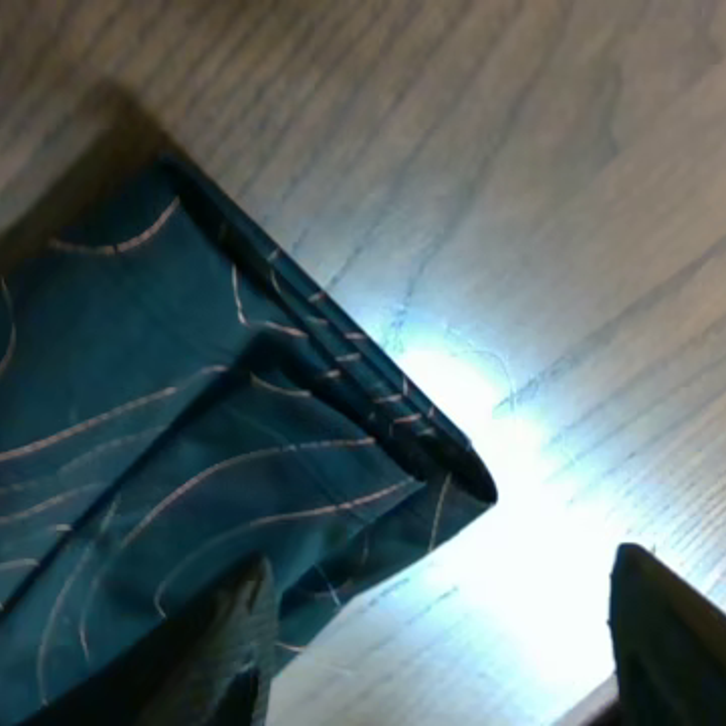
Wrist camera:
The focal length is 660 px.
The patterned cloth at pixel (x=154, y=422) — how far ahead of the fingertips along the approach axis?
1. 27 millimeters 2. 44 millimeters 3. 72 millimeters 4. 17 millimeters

3

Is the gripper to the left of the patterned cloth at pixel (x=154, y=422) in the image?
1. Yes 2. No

2

